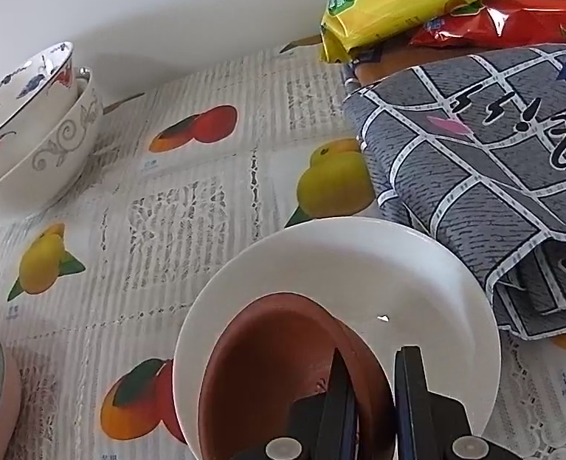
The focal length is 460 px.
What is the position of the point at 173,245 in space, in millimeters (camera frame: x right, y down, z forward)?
(-75, 10, 305)

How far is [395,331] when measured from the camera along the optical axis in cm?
18.7

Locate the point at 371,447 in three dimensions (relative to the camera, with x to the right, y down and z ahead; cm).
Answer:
(1.8, 4.9, 9.3)

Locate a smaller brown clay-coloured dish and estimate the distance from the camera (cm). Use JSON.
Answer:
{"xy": [280, 377], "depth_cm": 13.9}

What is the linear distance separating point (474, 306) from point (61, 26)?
504 mm

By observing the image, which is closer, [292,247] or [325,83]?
[292,247]

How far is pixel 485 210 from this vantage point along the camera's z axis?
16.3 cm

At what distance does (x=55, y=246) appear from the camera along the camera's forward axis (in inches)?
13.36

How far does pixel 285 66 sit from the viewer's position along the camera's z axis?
41.8cm

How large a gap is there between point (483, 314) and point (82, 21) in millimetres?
493

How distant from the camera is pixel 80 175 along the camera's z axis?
16.53 inches

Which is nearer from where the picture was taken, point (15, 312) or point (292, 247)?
point (292, 247)

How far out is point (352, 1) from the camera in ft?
1.083

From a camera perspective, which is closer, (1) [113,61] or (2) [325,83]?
(2) [325,83]

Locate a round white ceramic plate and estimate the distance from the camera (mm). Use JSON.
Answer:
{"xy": [405, 281], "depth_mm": 182}

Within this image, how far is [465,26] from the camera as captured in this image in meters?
0.319

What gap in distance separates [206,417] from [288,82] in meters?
0.327

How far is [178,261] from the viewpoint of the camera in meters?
0.295

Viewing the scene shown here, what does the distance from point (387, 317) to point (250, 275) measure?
0.202ft
